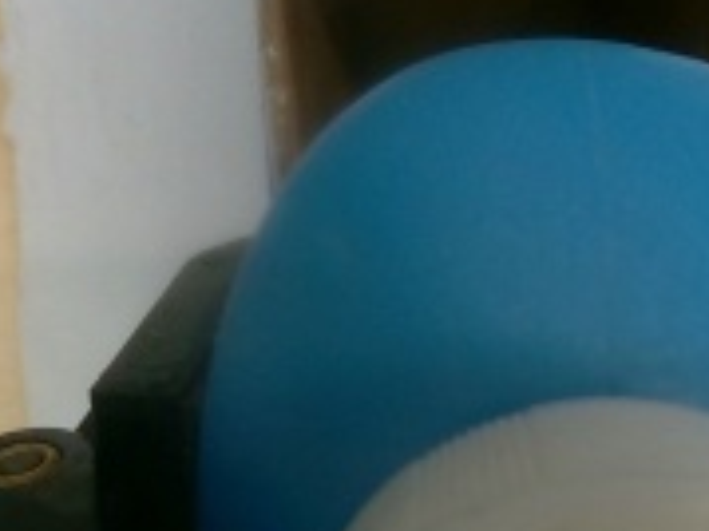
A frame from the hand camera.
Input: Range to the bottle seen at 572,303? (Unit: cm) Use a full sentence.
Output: The bottle seen at 572,303 is at a depth of 6.8 centimeters.
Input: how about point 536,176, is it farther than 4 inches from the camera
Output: nope
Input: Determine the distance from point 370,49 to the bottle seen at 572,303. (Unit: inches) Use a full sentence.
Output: Measured in 3D, the distance from point 370,49 to the bottle seen at 572,303 is 10.4 inches.
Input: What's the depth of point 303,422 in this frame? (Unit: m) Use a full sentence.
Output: Point 303,422 lies at roughly 0.072 meters from the camera.
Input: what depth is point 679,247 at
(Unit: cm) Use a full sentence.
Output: From the viewpoint of this photo, point 679,247 is 7.0 centimeters away.
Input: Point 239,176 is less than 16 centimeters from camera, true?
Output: nope
